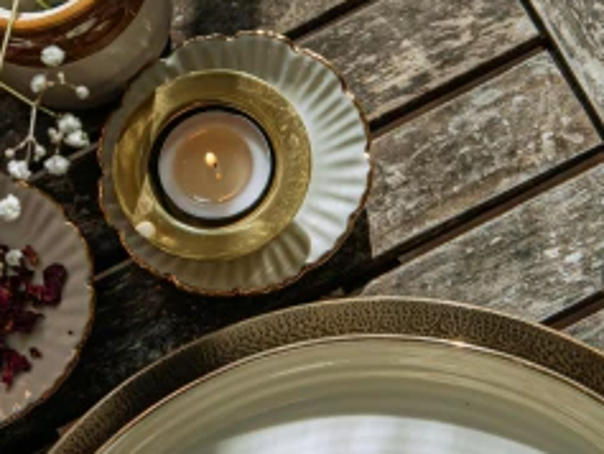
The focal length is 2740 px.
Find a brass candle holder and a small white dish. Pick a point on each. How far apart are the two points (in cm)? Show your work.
Brass candle holder: at (146, 164), depth ≈ 91.0 cm
Small white dish: at (327, 164), depth ≈ 90.6 cm
Offset across the image ≈ 6.0 cm
Depth offset = 91.0 - 90.6 = 0.4 cm
Total distance = √(offset across the image² + depth offset²) = √(6.0² + 0.4²) = 6.0 cm
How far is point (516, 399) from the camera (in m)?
0.855
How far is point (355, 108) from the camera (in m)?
0.908
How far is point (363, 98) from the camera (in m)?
0.930
